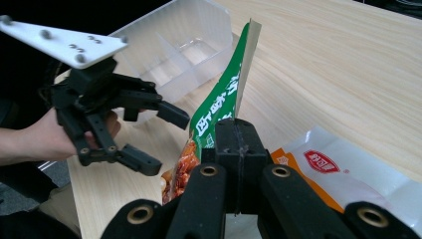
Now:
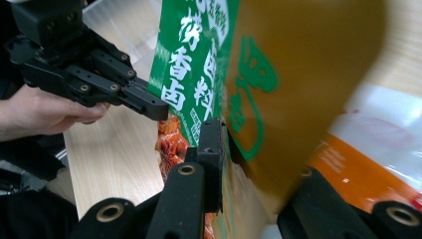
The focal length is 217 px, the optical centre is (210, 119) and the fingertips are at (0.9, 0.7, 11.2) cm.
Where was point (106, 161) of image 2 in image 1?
[112, 188]
